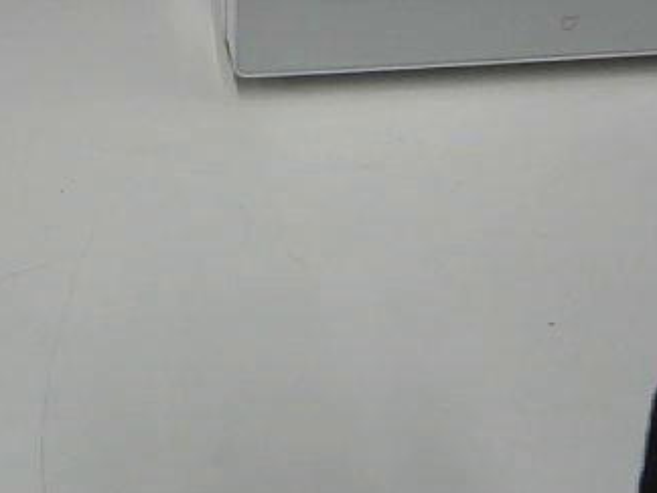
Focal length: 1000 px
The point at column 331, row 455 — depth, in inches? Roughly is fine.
16 inches
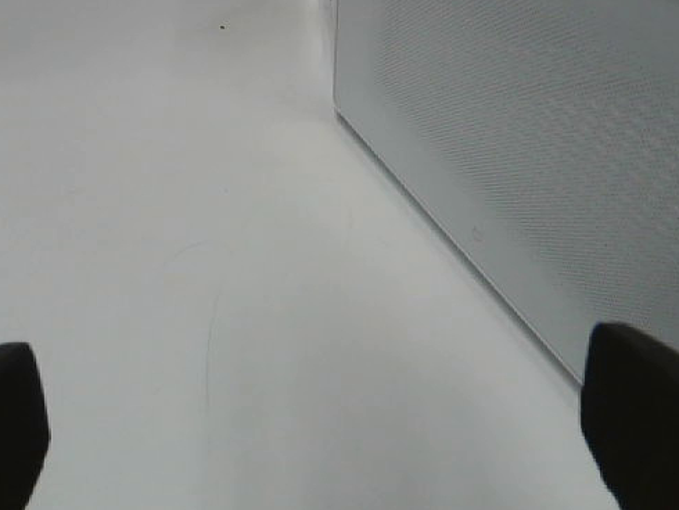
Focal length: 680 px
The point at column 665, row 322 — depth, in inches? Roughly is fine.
13 inches
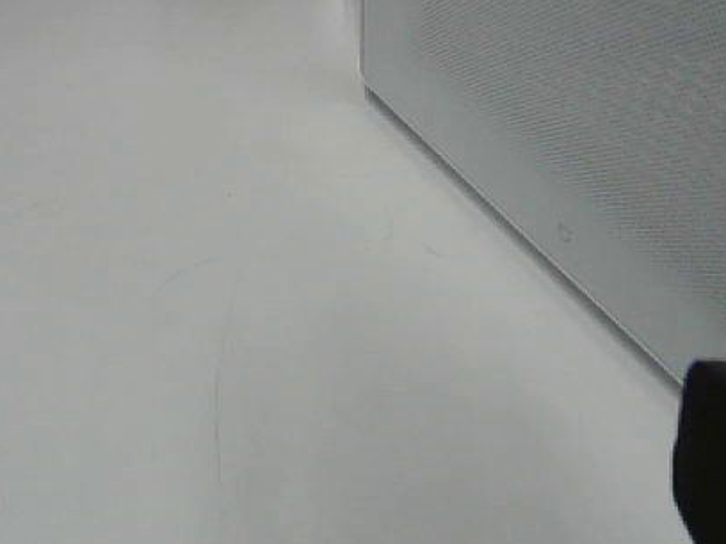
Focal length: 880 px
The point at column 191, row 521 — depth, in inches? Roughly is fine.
15 inches
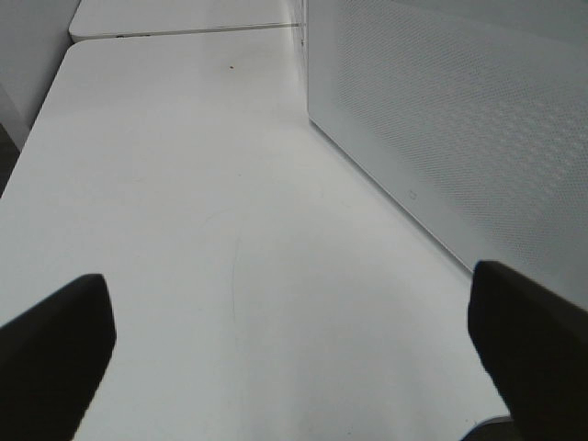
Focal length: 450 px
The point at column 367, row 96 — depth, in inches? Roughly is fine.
17 inches
